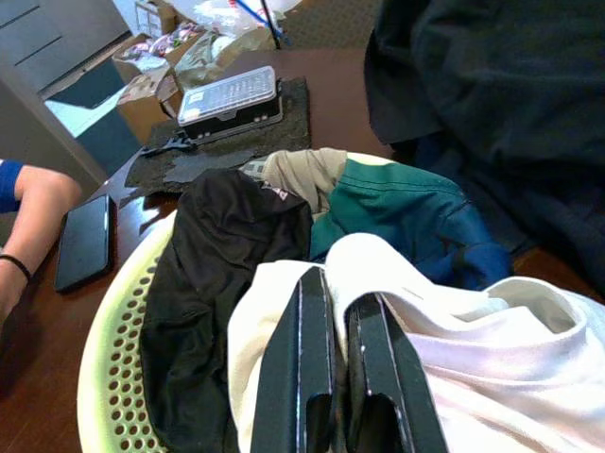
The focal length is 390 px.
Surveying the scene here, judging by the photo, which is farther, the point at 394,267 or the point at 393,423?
the point at 394,267

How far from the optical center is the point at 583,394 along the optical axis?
4.14 inches

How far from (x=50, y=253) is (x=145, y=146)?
0.21 m

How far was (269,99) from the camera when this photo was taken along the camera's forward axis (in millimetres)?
549

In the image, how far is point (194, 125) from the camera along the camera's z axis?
1.841ft

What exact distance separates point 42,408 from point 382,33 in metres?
0.51

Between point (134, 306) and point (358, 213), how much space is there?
21.2 centimetres

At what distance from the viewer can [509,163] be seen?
1.013 feet

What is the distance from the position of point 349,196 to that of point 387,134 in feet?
0.30

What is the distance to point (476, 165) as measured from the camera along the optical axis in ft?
1.17

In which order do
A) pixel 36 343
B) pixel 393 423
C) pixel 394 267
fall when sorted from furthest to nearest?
pixel 36 343 → pixel 394 267 → pixel 393 423

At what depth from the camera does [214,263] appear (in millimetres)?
359

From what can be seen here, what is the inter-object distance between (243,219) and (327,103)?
308mm

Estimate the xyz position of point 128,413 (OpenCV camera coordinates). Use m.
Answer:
(-0.131, 0.139, 0.278)

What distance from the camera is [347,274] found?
0.303ft

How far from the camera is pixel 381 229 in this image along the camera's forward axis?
0.34 metres

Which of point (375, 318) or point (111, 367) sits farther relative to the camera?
point (111, 367)

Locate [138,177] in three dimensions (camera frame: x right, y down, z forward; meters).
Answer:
(-0.251, -0.068, 0.569)

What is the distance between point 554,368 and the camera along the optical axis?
0.349 ft

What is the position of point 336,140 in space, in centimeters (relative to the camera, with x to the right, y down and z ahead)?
(4.0, -11.6, 53.5)

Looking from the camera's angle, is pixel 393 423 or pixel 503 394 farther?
pixel 503 394

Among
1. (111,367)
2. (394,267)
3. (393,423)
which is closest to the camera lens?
(393,423)

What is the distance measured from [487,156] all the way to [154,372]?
333 mm
